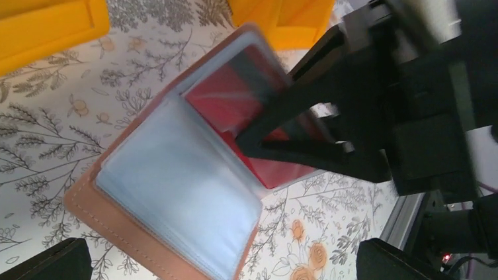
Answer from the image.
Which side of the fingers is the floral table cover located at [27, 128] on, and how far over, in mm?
Left: 139 mm
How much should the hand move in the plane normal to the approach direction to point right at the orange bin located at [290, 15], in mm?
Right: 97 mm; up: 75 mm
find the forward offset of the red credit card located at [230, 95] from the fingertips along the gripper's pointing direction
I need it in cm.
8.4 cm
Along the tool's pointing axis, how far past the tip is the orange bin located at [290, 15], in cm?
38.7 cm
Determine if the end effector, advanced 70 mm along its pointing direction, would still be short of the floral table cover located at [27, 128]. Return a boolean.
True
